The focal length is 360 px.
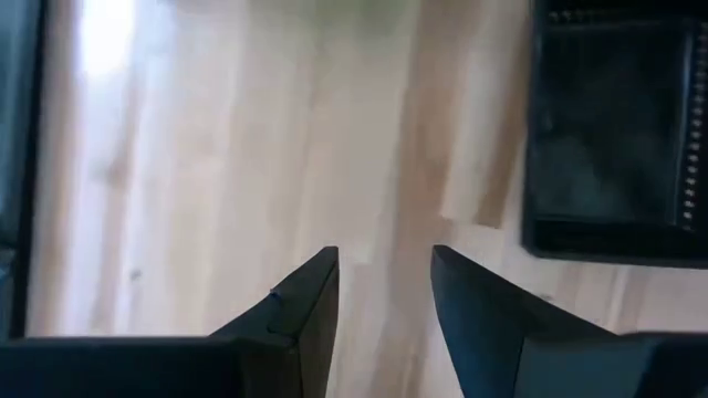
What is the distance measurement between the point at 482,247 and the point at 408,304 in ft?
0.231

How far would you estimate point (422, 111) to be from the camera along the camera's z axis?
26.2cm

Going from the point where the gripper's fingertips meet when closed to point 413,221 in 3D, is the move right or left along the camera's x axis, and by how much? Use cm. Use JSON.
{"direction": "right", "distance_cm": 3.2}

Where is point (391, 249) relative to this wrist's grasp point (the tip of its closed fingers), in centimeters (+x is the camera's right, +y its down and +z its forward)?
(1.6, 1.7, 16.4)

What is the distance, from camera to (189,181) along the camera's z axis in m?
0.301

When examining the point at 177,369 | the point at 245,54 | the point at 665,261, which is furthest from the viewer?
the point at 245,54

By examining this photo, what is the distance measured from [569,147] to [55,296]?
459 millimetres

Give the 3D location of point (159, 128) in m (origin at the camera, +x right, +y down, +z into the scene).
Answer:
(-0.168, -0.062, 0.303)

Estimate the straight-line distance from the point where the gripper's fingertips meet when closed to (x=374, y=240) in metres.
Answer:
0.166

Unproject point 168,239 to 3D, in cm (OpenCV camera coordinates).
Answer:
(-16.3, 3.2, 30.9)

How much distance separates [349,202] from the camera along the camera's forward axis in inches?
10.89

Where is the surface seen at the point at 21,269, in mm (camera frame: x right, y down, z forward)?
(-310, 62, 328)

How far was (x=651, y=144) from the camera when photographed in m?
0.235

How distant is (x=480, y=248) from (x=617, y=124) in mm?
123

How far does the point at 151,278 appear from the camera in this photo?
1.032 feet

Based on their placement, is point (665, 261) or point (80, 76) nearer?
point (665, 261)

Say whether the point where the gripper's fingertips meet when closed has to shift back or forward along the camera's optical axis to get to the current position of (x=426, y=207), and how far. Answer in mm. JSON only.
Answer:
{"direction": "forward", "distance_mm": 157}

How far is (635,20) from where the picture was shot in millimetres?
232

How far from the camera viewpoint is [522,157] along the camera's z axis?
251 mm

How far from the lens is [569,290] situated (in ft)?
0.826

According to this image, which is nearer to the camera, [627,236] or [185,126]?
[627,236]

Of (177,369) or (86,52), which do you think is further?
(86,52)

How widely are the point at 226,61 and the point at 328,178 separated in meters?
0.127

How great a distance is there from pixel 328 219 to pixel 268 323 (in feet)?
0.723

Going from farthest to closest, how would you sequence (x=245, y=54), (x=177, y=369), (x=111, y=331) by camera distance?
1. (x=111, y=331)
2. (x=245, y=54)
3. (x=177, y=369)

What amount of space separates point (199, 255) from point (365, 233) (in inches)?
5.70

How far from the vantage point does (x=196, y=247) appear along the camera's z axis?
0.997 feet
